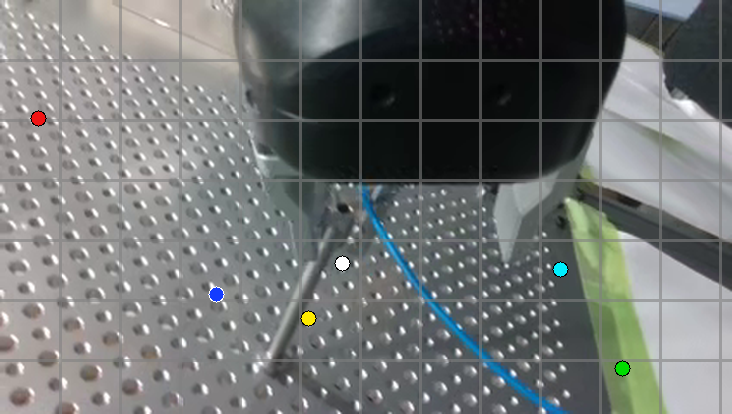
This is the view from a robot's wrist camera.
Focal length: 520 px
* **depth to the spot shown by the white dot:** 357 mm.
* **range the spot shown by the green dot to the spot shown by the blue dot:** 295 mm.
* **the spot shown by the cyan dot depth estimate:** 443 mm.
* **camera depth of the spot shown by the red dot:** 347 mm.
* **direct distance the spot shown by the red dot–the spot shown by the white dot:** 222 mm.
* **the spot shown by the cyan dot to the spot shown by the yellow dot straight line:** 234 mm.
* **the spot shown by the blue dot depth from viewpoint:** 306 mm.
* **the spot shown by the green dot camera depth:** 389 mm.
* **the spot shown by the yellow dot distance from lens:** 318 mm.
